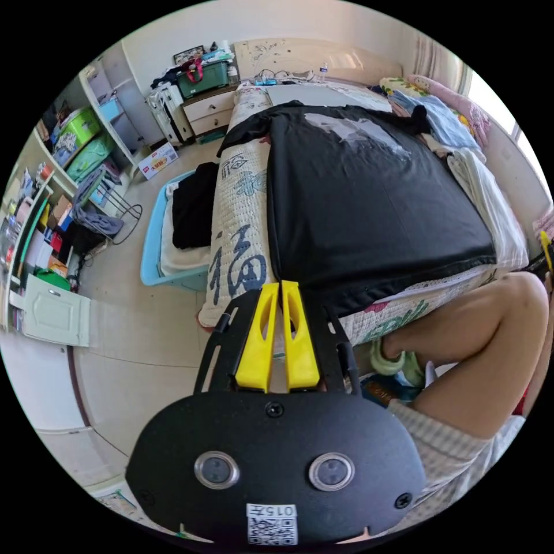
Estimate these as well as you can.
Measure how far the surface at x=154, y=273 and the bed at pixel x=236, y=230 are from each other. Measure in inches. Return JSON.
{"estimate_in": 22.8}
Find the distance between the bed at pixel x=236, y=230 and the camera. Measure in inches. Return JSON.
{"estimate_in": 9.2}
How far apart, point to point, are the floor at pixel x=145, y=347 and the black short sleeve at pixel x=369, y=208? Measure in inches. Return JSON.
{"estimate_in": 46.9}
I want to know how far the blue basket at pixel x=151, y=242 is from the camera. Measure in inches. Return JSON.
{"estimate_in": 22.7}
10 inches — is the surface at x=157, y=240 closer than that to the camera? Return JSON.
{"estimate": false}
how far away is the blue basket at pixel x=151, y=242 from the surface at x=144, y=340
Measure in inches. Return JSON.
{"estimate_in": 23.8}
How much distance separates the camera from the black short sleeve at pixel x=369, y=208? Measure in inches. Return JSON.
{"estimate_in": 8.3}
